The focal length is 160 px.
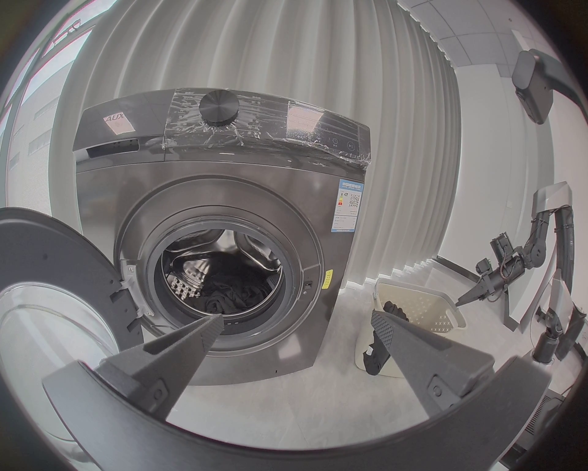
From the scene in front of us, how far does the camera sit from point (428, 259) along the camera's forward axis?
1675mm

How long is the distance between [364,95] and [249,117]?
2.935 ft

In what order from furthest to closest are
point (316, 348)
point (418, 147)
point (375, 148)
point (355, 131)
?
1. point (418, 147)
2. point (375, 148)
3. point (316, 348)
4. point (355, 131)

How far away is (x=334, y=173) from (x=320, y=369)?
2.391 feet

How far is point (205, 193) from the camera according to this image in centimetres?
23.3

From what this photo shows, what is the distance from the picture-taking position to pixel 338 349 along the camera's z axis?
0.64 m

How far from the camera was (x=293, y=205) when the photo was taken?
283 millimetres

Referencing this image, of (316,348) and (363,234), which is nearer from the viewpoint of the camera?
(316,348)

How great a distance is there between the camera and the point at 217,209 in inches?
9.84

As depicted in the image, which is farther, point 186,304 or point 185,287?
point 185,287

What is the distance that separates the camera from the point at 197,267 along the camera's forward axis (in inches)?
22.23

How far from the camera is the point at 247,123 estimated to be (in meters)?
0.20

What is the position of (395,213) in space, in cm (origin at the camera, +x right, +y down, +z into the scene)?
(74.1, -15.9, 103.7)

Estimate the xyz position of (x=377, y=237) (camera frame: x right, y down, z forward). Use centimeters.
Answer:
(57.6, 1.5, 101.6)

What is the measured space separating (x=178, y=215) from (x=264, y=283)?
0.43 m

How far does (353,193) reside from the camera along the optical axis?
31.5 centimetres

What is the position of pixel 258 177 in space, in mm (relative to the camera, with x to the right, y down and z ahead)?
(-58, -93, 246)

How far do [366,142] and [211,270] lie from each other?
65.2 centimetres

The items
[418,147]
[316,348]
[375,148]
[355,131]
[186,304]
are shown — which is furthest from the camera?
[418,147]

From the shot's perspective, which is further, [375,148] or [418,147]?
[418,147]

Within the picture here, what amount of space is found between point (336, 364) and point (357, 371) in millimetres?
101

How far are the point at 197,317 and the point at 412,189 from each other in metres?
1.49

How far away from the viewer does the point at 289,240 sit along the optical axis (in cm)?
31.3
